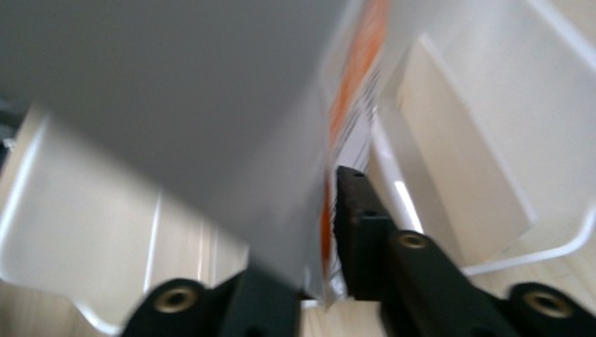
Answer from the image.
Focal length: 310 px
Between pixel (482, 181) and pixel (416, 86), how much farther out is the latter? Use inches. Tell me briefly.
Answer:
The range offset of pixel (416, 86) beyond pixel (482, 181) is 2.0 in.
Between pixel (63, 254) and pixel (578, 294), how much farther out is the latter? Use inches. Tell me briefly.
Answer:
The range offset of pixel (578, 294) beyond pixel (63, 254) is 1.4 in.
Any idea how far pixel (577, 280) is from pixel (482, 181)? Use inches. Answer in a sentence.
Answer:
The segment joining pixel (577, 280) and pixel (482, 181) has a length of 3.2 in.
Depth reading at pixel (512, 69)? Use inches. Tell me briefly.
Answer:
The range from the camera to pixel (512, 69) is 6.4 in.
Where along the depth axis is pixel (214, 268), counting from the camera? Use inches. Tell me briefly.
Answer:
The camera is separated from pixel (214, 268) by 7.2 in.
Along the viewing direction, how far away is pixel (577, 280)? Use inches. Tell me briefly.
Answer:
The image puts pixel (577, 280) at a depth of 6.5 in.
